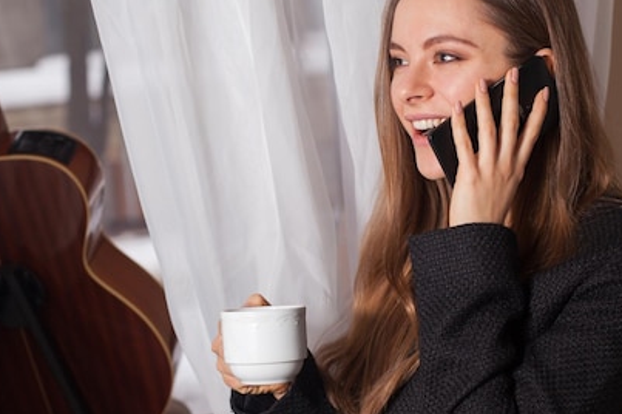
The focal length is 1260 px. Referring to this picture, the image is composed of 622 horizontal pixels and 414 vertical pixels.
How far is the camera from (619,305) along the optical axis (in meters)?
1.14

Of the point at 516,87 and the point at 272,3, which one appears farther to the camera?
the point at 272,3

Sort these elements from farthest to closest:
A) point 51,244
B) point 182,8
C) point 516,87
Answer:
point 51,244 > point 182,8 > point 516,87

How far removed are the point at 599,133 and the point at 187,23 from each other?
19.3 inches

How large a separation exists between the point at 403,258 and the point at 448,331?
0.27 metres

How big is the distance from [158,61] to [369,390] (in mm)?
445

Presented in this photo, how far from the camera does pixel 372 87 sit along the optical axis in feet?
5.06

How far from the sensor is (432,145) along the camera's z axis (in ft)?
4.14

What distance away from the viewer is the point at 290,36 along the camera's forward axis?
1561mm

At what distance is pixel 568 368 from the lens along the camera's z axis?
1.13 meters

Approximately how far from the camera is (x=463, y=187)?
121 centimetres

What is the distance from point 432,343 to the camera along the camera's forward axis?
1176 millimetres

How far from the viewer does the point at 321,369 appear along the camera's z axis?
1451 millimetres

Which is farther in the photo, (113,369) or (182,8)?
(113,369)

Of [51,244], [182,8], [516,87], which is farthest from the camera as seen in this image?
[51,244]

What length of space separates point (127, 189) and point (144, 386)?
1.26m

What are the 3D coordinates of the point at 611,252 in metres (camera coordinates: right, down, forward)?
(0.28, 0.04, 1.16)

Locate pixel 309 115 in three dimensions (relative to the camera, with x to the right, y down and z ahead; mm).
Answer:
(-2, -113, 1547)

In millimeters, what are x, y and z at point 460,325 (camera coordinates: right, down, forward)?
(138, 109, 1161)

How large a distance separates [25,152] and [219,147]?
642 mm

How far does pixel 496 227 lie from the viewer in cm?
118

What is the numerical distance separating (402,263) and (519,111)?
27 centimetres

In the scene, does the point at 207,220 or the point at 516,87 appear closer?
the point at 516,87
